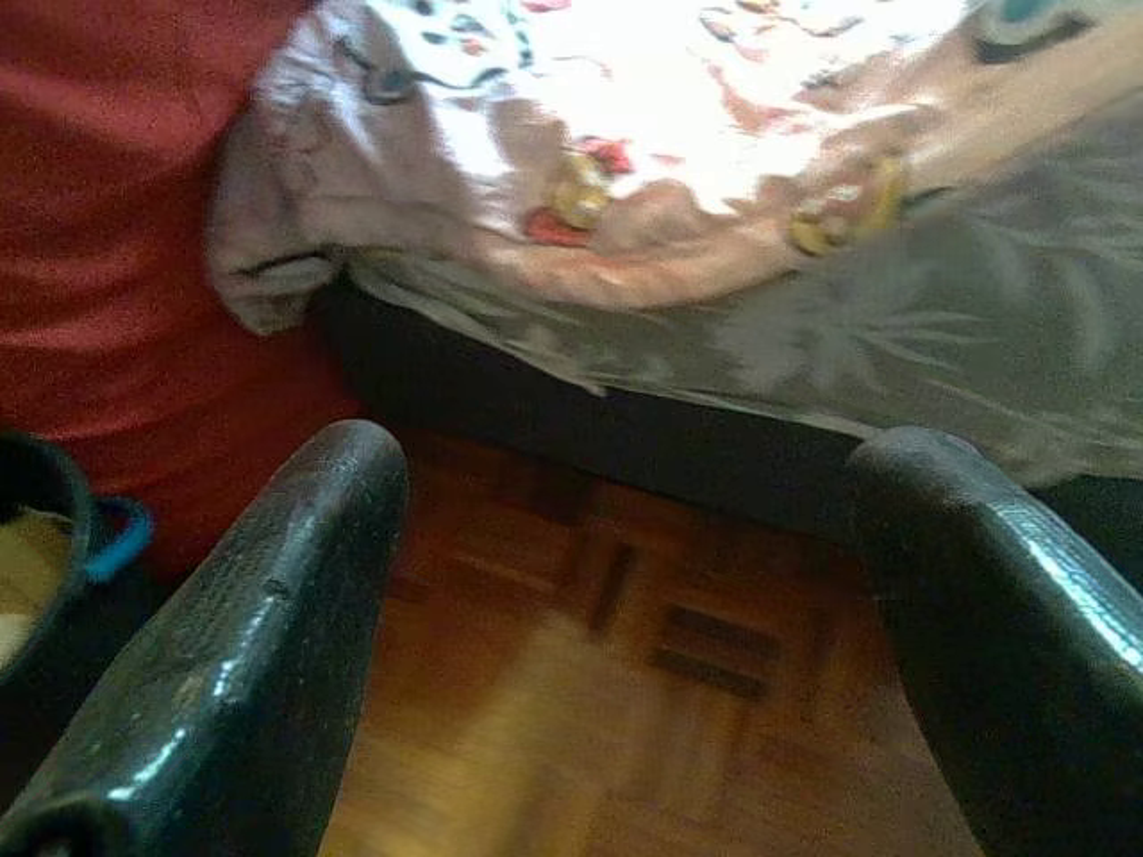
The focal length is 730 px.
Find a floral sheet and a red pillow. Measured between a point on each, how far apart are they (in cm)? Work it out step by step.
Floral sheet: pixel (600, 152), depth ≈ 52.1 cm
Red pillow: pixel (168, 75), depth ≈ 54.5 cm
Gap in the image plane ≈ 33.3 cm
Depth gap = 54.5 - 52.1 = 2.4 cm
Straight-line distance = √(gap in the image plane² + depth gap²) = √(33.3² + 2.4²) = 33.4 cm
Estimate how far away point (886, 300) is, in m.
0.510
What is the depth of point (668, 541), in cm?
82.1
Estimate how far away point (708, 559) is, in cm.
81.0
